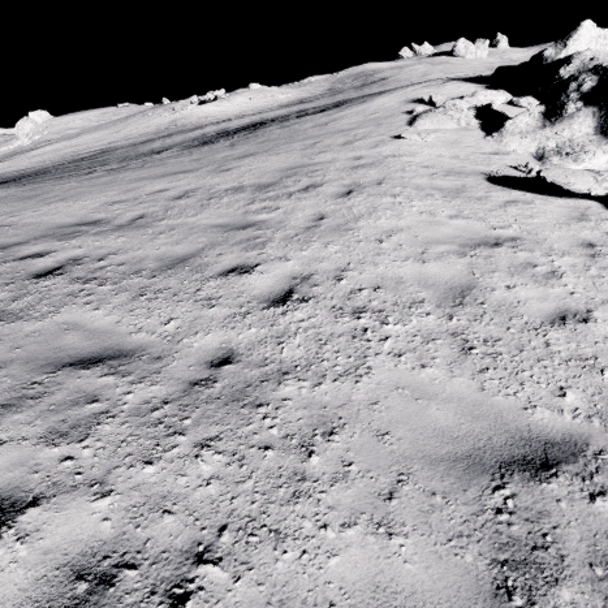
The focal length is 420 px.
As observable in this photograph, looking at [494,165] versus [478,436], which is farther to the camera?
[494,165]

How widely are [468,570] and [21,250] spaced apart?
8412 mm

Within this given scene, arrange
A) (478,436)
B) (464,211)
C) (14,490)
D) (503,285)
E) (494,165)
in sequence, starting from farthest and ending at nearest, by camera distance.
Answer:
(494,165) → (464,211) → (503,285) → (478,436) → (14,490)

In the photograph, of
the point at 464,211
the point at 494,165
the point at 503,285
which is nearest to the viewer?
the point at 503,285

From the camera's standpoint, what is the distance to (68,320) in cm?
514

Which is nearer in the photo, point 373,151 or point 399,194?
point 399,194

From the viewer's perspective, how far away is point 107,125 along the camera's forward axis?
45.3 m

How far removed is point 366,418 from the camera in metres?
3.65

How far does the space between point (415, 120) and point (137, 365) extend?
41.1 ft

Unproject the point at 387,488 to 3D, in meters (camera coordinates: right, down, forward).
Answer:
(0.56, 1.28, 3.02)

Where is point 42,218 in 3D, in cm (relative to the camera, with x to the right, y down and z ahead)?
(-649, -214, 964)

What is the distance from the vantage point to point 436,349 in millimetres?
4537

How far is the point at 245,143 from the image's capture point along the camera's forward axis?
1551 cm

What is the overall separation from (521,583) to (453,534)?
1.27 feet

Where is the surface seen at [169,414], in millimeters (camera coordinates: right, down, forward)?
(-1191, 967, 3593)

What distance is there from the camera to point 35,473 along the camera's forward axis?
2969 millimetres

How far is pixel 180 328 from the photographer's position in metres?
4.91

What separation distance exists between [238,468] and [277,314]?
2262 millimetres

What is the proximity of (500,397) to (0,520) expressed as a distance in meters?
4.01

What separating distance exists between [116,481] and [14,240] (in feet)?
24.5

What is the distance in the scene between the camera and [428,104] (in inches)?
627

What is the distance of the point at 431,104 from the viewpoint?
1578 cm

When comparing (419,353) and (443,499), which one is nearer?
(443,499)
